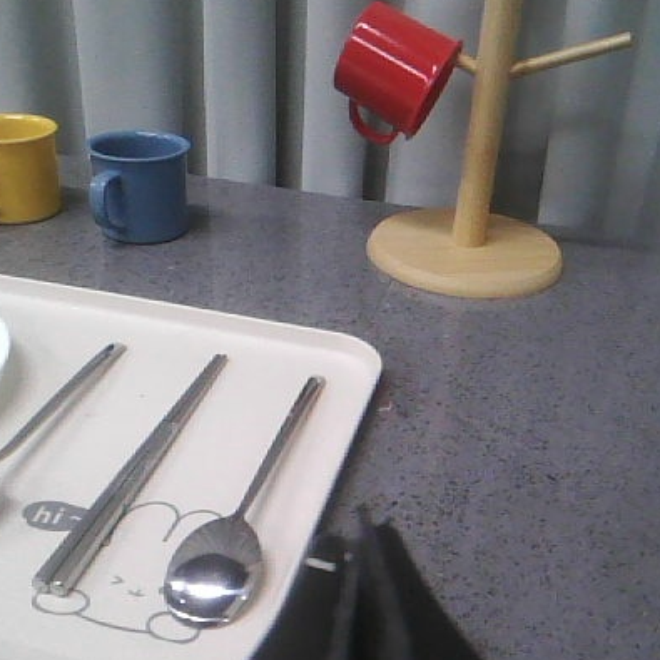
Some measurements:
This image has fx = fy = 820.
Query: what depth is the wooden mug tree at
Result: Roughly 616mm
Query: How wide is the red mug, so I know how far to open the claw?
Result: Roughly 71mm
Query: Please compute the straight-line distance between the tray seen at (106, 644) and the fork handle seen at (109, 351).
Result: Roughly 208mm
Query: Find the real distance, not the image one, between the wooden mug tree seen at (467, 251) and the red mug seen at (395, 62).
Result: Roughly 144mm
